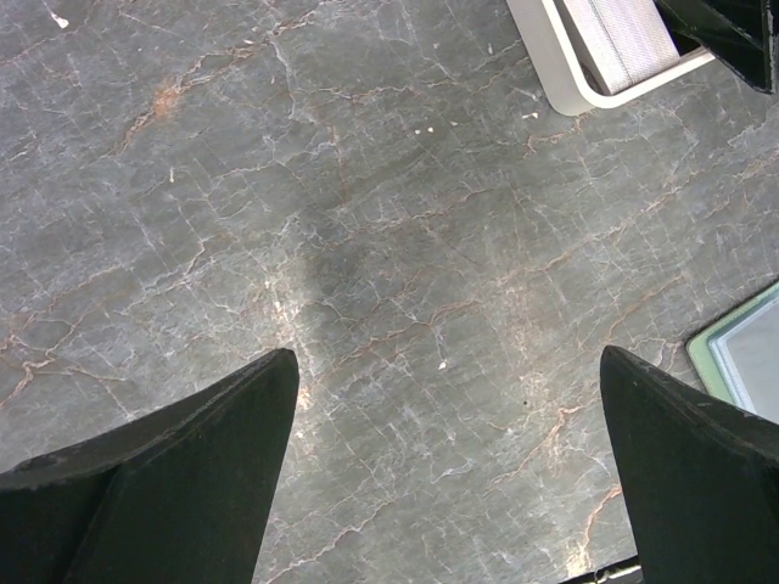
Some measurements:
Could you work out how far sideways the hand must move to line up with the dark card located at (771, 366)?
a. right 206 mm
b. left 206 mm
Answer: a
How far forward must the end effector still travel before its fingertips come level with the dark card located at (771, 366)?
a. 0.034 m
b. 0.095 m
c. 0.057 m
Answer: b
